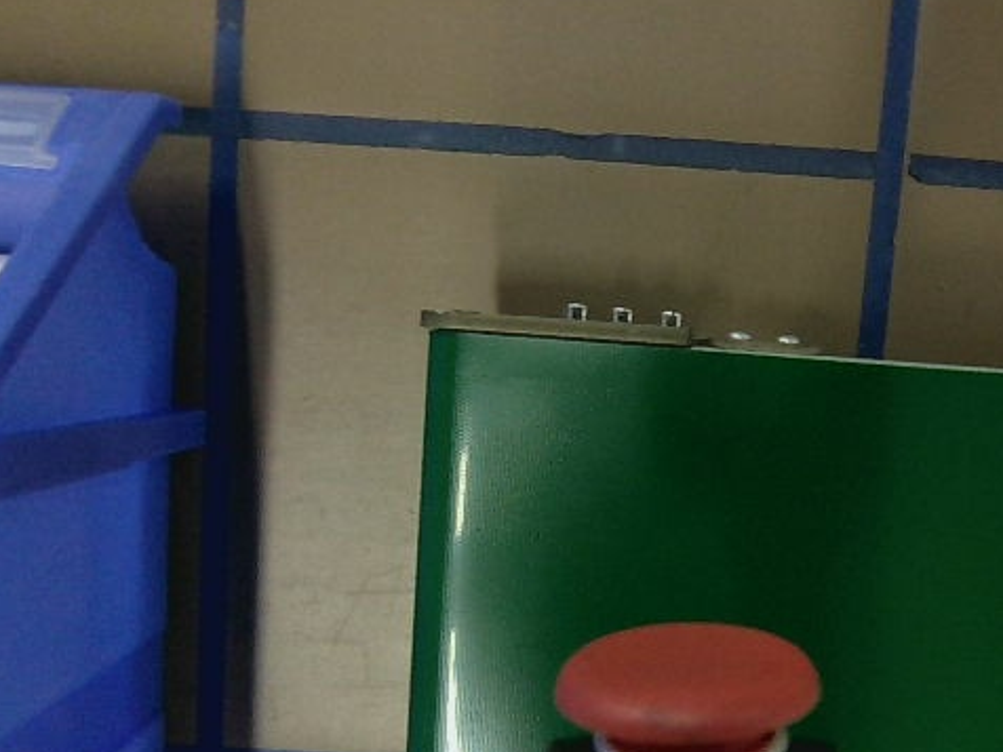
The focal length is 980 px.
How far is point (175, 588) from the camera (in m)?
0.371
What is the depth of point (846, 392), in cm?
29.3
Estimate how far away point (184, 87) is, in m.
0.349
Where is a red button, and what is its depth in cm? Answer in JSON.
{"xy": [696, 696], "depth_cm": 13.6}
